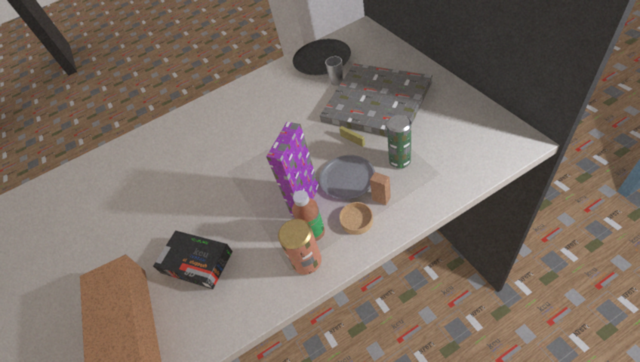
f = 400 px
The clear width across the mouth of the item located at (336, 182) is 13 centimetres.
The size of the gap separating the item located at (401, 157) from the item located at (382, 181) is 8 centimetres.
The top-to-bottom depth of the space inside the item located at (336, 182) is 1 centimetre.
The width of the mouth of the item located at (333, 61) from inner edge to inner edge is 4 centimetres.
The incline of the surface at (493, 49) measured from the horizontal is 90 deg.
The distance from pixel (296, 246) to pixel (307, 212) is 9 centimetres.
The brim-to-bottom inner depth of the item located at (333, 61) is 7 centimetres.
